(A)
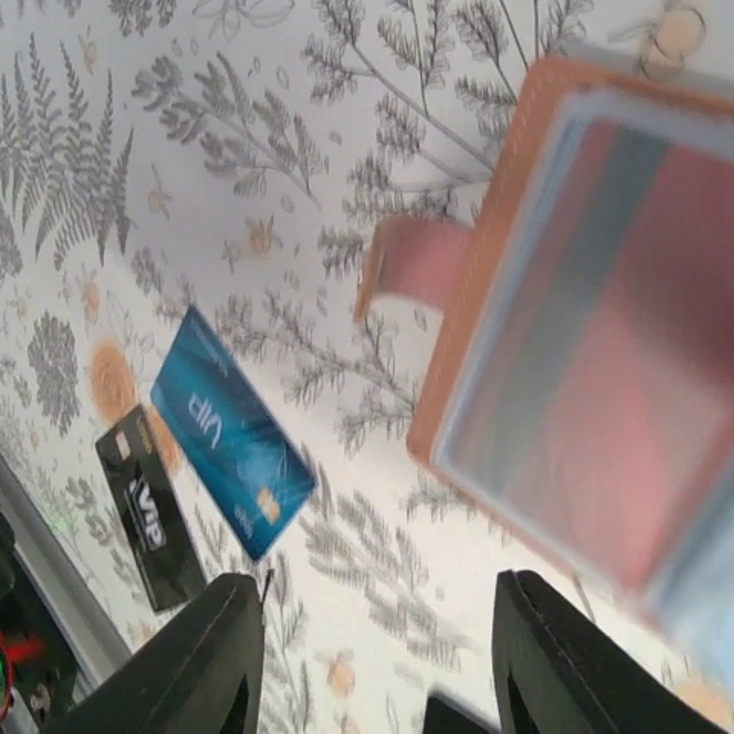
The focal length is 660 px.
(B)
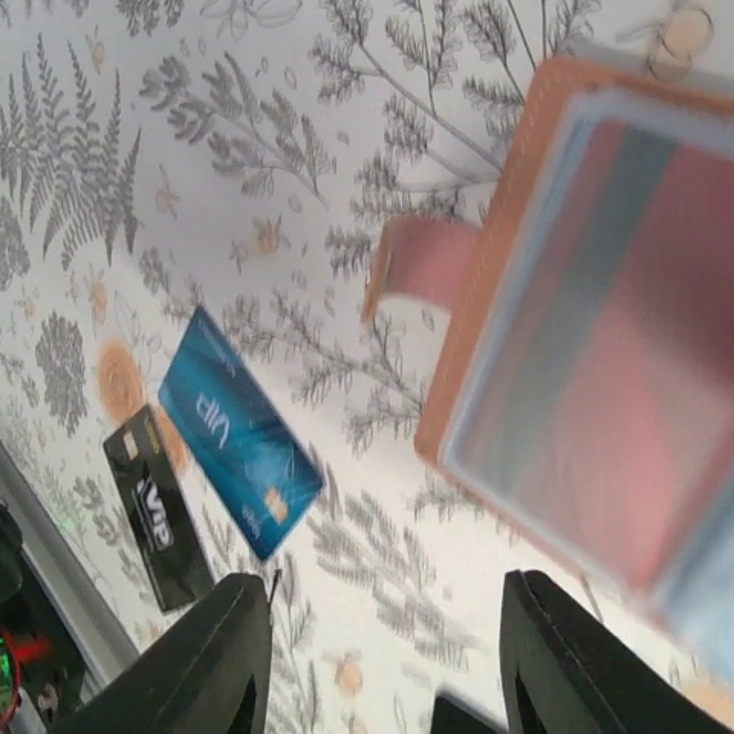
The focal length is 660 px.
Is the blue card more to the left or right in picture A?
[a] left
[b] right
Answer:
a
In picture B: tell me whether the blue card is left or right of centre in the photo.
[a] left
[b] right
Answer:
a
